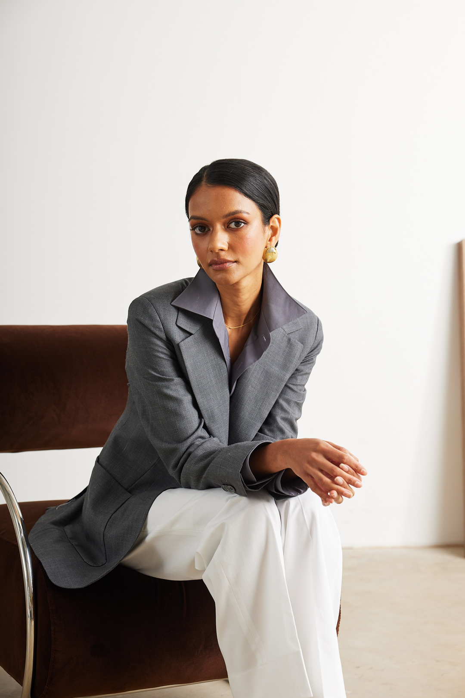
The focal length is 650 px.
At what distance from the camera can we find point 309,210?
3252mm

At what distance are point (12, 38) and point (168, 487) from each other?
2.38m

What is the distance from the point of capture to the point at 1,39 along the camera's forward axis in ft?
9.59

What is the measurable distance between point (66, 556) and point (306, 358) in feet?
2.56

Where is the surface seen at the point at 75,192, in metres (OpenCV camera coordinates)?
(-0.72, -0.72, 3.00)

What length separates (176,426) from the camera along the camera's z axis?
146cm

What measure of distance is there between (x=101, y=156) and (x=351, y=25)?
1.43m

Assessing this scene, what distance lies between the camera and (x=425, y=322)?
338cm

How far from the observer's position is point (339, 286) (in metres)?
3.28

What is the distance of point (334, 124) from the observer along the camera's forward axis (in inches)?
129

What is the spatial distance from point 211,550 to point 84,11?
2.71m

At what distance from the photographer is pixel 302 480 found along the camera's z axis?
52.2 inches

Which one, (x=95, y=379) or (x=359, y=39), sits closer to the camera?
(x=95, y=379)

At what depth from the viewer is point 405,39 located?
3.31 meters

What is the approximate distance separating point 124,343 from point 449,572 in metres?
1.92

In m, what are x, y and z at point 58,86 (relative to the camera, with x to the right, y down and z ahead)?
(-0.80, -1.21, 2.99)

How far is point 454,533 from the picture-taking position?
3.42 metres

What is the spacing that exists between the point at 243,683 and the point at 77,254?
87.4 inches

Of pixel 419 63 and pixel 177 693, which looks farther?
pixel 419 63

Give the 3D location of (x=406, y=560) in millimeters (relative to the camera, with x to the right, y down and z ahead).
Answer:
(850, 1031, 3174)
